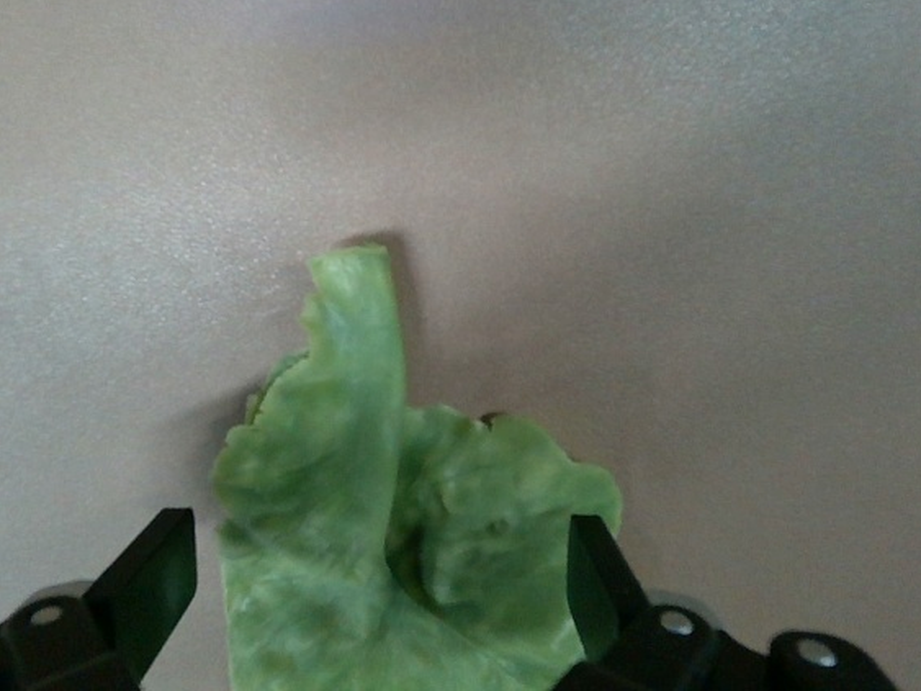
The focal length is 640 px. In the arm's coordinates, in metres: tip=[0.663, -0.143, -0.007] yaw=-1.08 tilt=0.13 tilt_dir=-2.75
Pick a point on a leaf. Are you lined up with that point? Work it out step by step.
Leaf: pixel (395, 544)
Where the gripper would land: (382, 545)
Gap right in the picture ~ 0.004 m
Gap up in the picture ~ 0.005 m
Picture right, in the arm's axes = (cos(yaw), sin(yaw)) = (cos(-1.08), sin(-1.08)) = (0.471, -0.882)
Picture up, in the arm's axes = (-sin(yaw), cos(yaw)) = (0.882, 0.471)
Move = gap right * picture right + gap up * picture up = 0.004 * (0.471, -0.882) + 0.005 * (0.882, 0.471) = (0.006, -0.001) m
New position = tip + move = (0.663, -0.143) + (0.006, -0.001) = (0.669, -0.144) m
Length of the move = sqrt(0.006**2 + (-0.001)**2) = 0.006 m
Lined up (within 0.02 m)? 0.006 < 0.02, so yes
